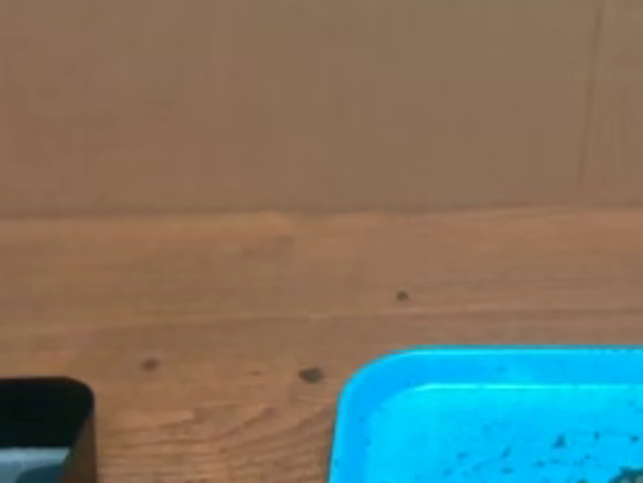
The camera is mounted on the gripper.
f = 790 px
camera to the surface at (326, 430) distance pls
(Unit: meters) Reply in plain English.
The surface at (326, 430) has a depth from the camera of 0.381 meters.
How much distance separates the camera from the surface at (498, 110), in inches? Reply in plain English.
Seen from the camera, the surface at (498, 110) lies at a depth of 23.3 inches.
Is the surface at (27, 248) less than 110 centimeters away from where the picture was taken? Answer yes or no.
Yes.
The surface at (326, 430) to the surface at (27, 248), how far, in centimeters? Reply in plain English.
The real-world distance between the surface at (326, 430) and the surface at (27, 248) is approximately 30.9 centimeters.
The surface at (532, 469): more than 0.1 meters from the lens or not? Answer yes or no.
Yes.
